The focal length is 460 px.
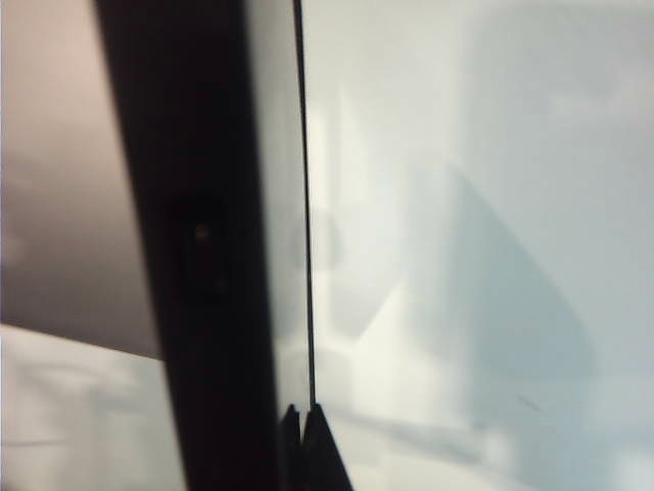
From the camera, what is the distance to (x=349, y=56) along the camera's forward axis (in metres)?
0.153

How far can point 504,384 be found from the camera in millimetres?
177

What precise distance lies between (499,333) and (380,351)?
4.7 centimetres

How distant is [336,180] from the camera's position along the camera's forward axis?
0.171 m

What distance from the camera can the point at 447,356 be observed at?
18.1 cm

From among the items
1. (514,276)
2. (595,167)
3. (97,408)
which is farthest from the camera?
(97,408)

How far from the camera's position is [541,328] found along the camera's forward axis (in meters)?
0.165

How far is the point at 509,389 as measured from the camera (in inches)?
6.97

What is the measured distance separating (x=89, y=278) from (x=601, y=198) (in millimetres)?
203

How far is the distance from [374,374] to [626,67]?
0.140m

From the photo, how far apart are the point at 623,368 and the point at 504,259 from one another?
5.5 centimetres

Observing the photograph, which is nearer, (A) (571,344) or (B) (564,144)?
(B) (564,144)

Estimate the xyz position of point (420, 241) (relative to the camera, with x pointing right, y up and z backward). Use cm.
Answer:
(3.2, 0.1, -16.9)

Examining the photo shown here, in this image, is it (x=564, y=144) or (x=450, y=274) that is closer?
(x=564, y=144)

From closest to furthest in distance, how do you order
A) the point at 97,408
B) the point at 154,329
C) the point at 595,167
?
the point at 595,167 → the point at 154,329 → the point at 97,408

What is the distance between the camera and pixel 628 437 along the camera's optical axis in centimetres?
16.7

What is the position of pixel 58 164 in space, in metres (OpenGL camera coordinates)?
(-0.109, 0.032, -0.186)

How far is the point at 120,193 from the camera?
0.596 ft

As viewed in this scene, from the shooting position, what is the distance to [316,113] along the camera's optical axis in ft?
0.536

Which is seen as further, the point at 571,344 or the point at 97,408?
the point at 97,408

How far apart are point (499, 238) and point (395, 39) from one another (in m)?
0.073

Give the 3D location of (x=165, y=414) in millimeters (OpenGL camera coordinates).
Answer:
(-91, -92, -252)

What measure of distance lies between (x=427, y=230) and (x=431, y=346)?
0.157 feet
